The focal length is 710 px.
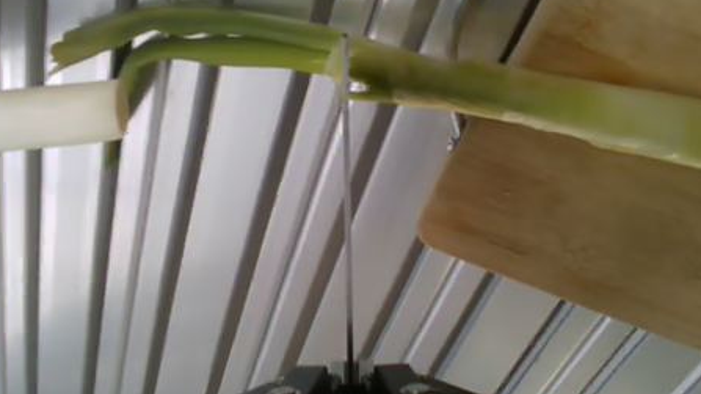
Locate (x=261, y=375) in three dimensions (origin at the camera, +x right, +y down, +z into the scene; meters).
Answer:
(-0.052, 0.104, 0.416)

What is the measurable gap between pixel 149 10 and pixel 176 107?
48 millimetres

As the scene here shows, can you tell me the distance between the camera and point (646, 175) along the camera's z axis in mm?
281

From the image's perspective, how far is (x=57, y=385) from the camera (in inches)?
17.76

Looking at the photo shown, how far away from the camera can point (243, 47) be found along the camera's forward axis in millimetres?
284

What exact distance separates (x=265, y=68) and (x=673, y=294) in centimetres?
20.6

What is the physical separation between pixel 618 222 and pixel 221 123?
17.7 cm

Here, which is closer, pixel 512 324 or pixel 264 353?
pixel 512 324

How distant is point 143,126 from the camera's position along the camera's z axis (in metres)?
0.325

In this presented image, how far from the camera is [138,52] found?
29.4 centimetres

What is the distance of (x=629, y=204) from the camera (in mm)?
291

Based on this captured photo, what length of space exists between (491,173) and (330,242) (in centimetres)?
9.3

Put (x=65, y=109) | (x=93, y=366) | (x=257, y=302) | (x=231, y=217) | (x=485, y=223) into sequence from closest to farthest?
(x=65, y=109)
(x=485, y=223)
(x=231, y=217)
(x=257, y=302)
(x=93, y=366)

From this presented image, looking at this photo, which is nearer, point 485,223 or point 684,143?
point 684,143

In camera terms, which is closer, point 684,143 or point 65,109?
point 65,109

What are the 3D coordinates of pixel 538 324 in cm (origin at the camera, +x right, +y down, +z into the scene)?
(9.4, 6.4, 35.5)

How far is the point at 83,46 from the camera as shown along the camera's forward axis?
29.4cm

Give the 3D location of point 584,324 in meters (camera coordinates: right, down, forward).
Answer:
(0.115, 0.063, 0.350)

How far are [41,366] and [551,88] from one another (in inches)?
13.76

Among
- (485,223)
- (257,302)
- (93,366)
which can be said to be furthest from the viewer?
(93,366)

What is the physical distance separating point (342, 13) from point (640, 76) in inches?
4.49

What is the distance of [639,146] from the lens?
0.265m

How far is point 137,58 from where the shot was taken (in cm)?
29.5
